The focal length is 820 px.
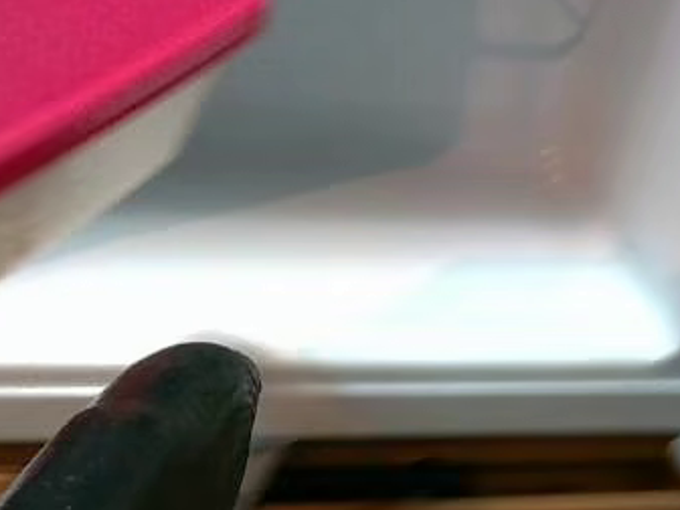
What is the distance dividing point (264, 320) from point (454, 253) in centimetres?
9.3

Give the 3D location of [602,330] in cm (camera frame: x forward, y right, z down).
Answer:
(29.3, 9.7, 2.8)

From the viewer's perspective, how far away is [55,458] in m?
0.071

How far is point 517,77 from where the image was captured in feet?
1.402

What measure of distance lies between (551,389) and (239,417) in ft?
0.694

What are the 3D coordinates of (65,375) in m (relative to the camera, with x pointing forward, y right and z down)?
(0.284, -0.090, 0.041)

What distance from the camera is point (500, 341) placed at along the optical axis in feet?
0.964

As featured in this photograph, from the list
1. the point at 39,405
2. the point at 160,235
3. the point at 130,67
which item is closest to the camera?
the point at 130,67

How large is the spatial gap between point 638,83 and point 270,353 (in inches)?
6.92

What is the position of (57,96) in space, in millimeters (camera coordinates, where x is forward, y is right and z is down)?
(145, -46, -26)

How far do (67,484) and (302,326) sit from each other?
0.242 metres

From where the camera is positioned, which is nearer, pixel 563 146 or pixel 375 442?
pixel 375 442

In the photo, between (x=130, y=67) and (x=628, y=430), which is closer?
(x=130, y=67)

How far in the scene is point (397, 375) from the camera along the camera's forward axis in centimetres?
28.7

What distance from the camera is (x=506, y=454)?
0.305 metres

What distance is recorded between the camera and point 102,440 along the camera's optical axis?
2.85 inches

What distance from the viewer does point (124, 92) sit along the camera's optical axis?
0.502 ft

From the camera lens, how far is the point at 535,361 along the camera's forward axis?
28.4 centimetres

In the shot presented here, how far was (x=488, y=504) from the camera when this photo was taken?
10.96 inches

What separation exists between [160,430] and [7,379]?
231 millimetres

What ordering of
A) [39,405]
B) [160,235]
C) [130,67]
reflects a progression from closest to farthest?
[130,67]
[39,405]
[160,235]

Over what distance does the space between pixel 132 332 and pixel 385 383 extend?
0.094m
